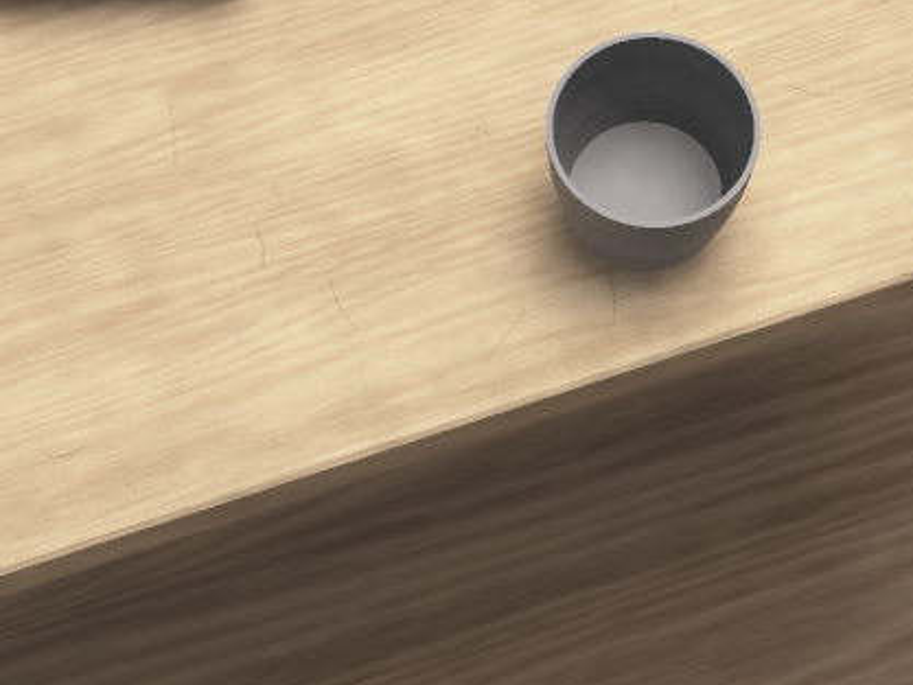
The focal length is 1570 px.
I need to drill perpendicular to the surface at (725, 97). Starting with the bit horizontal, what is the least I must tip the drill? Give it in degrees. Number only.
3
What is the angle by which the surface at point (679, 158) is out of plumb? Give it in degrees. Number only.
90
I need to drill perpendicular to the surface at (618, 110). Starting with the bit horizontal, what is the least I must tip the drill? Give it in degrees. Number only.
10
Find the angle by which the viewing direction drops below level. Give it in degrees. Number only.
72
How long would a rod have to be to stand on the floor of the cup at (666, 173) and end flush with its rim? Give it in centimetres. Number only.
5.0
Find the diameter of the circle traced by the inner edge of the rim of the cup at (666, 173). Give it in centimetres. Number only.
6.3
